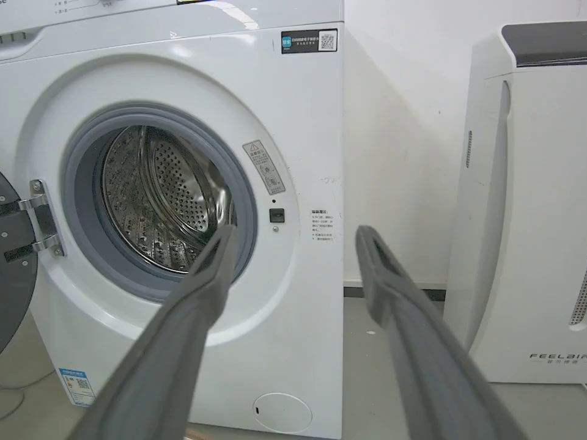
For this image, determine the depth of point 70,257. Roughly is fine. The camera is 0.53 m from point 70,257.
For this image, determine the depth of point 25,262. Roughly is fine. The camera is 0.48 m from point 25,262.
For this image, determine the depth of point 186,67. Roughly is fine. The camera is 0.38 m from point 186,67.
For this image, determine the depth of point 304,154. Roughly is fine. The camera is 0.39 m from point 304,154.
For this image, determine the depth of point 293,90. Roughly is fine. The camera is 0.37 m from point 293,90.
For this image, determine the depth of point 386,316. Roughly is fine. The camera is 0.08 m from point 386,316.
